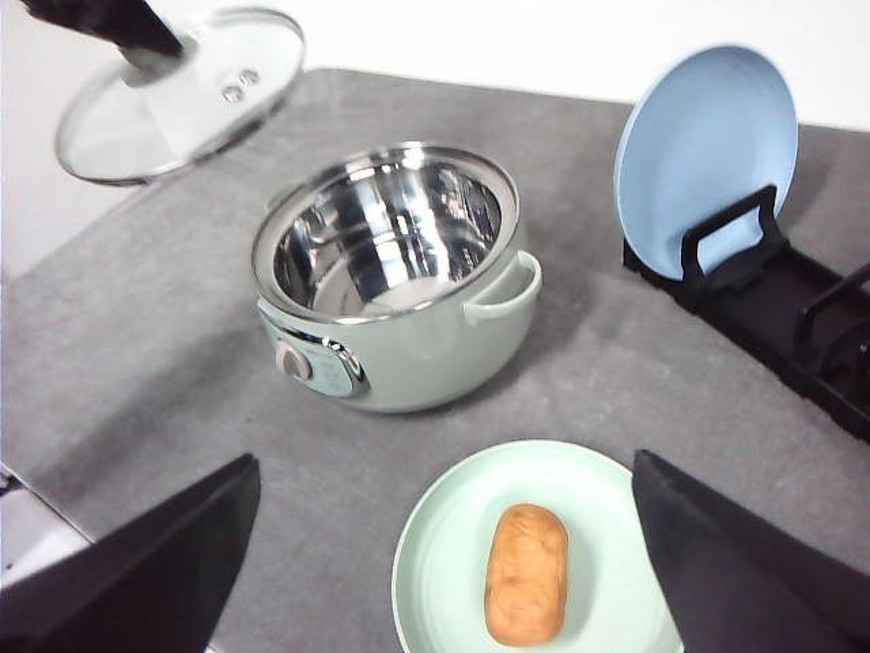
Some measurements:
<question>The sage-green steamer less wide than 5 in?</question>
<answer>no</answer>
<question>If you measured straight from the black dish rack at (x=802, y=319) to the orange-brown potato at (x=525, y=574) with a ruler, what would you get?</question>
<answer>Best guess: 11.1 in.</answer>
<question>please estimate depth for the orange-brown potato</question>
<answer>Roughly 15.2 in from the viewpoint.</answer>
<question>Which object lies further away from the lens, the blue plate at (x=708, y=135) or the pale green plate at (x=442, y=565)?</question>
<answer>I'd go with the blue plate.</answer>
